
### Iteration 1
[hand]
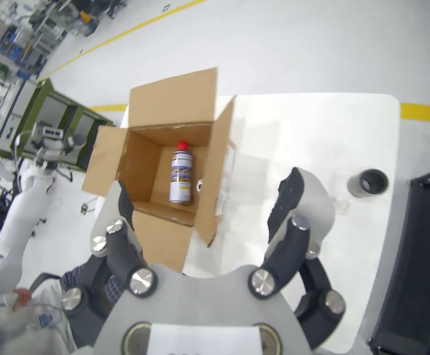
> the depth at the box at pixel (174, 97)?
404 mm
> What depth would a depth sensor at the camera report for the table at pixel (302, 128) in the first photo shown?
424 mm

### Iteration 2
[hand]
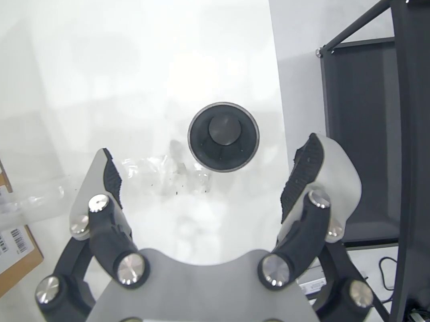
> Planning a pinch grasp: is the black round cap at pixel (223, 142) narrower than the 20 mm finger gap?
nope
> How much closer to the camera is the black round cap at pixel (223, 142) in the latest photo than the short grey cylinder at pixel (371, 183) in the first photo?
139 mm
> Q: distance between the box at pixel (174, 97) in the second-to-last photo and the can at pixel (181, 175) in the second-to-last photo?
214 mm
